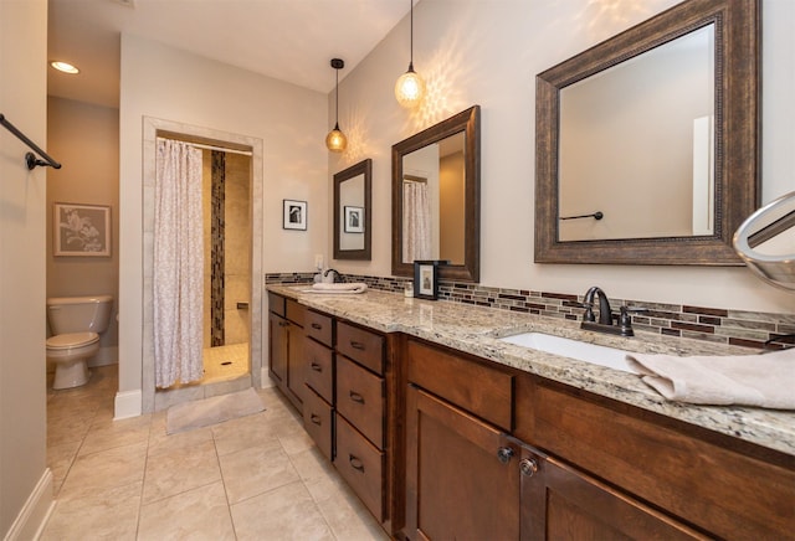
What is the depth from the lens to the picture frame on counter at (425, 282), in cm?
194.5
